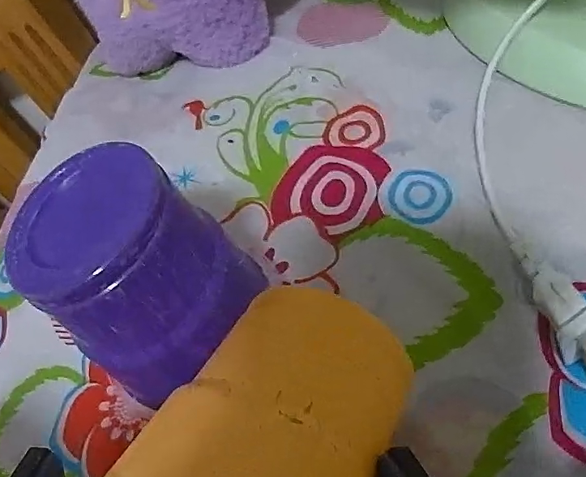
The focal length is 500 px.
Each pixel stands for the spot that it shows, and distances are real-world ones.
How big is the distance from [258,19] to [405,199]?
0.509 ft

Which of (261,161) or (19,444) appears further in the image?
(261,161)

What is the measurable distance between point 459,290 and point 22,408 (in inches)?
7.47

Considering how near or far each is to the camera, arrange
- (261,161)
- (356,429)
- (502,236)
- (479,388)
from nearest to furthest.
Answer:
(356,429) < (479,388) < (502,236) < (261,161)

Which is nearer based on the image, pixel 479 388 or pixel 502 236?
pixel 479 388

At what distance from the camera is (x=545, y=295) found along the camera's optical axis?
0.14m

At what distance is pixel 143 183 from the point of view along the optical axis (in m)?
0.12

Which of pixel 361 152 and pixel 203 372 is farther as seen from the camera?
pixel 361 152

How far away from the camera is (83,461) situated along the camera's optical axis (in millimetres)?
168

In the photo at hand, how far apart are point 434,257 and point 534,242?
40mm

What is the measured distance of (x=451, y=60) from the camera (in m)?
0.24

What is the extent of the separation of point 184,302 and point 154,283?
0.042 feet

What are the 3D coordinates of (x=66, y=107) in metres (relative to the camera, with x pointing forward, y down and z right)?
(0.329, -0.101, -0.160)

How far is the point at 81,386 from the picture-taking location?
188 mm

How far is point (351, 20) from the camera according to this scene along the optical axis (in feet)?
0.94

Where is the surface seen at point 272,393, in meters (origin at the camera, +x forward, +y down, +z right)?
(0.110, 0.035, -0.004)

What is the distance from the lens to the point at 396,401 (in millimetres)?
127

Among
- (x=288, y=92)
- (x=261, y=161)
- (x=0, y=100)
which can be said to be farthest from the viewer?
(x=0, y=100)

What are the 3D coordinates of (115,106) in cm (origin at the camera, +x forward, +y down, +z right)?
(30.6, -9.0, -11.2)

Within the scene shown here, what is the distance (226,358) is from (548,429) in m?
0.10

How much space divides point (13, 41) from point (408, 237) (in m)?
0.34

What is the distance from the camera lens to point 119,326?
0.413ft

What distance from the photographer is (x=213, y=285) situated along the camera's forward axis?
0.14 metres
